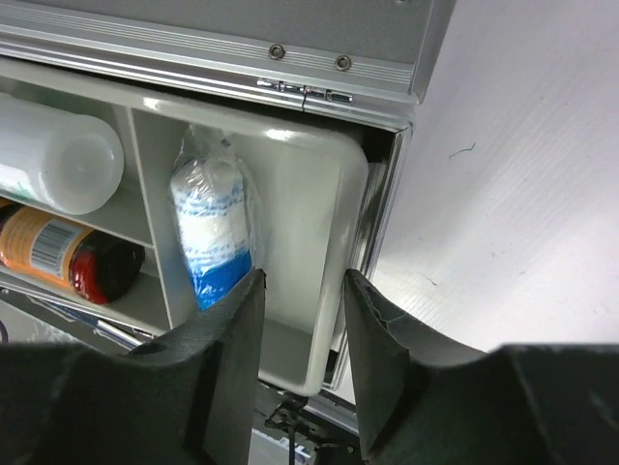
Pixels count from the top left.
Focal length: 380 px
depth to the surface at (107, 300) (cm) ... 22
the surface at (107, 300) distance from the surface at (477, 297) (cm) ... 26
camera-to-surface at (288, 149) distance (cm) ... 16
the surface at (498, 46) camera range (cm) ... 20
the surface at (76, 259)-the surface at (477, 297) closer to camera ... surface at (76, 259)
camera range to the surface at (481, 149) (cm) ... 23
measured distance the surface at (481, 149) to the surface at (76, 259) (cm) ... 24
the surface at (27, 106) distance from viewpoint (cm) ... 18
